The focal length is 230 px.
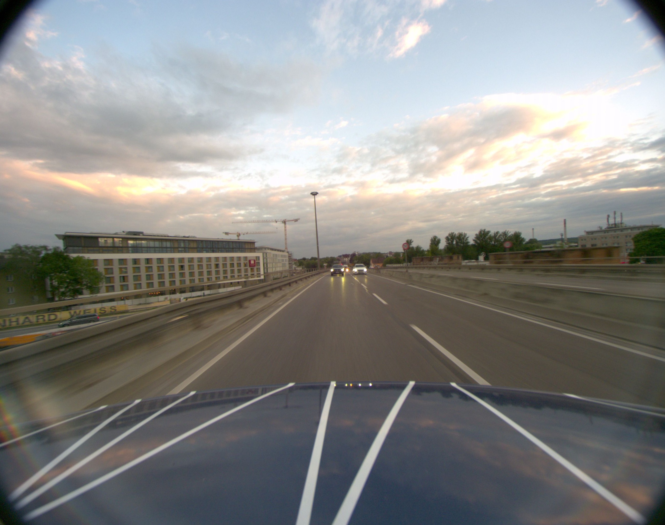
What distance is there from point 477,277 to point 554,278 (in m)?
4.55

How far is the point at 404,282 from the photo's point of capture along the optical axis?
1838 cm

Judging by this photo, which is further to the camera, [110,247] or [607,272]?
[110,247]

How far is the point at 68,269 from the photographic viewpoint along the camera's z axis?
196ft

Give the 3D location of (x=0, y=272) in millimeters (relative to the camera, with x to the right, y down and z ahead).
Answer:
(-75753, 1609, 53116)

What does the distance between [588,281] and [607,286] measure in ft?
11.4

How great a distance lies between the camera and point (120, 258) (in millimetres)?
78837

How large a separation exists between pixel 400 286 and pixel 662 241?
120 metres

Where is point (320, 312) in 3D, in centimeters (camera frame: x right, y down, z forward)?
(-47, 163, 799)

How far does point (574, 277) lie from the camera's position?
1447 centimetres

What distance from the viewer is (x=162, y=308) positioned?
58.8 meters

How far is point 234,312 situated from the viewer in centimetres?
716

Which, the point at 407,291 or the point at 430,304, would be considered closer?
the point at 430,304

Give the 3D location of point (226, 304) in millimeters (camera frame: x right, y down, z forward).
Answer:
(-2952, 1084, 6396)

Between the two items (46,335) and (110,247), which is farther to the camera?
(110,247)

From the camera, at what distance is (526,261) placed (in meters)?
19.0

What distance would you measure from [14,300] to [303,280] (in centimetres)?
8095

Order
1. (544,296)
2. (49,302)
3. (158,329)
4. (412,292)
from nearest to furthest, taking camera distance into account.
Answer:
(158,329)
(544,296)
(412,292)
(49,302)

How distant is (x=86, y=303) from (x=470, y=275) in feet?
359

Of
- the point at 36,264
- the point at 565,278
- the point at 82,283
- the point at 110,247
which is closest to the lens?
the point at 565,278

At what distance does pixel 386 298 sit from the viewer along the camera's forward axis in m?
10.6

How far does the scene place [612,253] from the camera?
19797mm

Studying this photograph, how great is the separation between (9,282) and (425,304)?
9142 cm
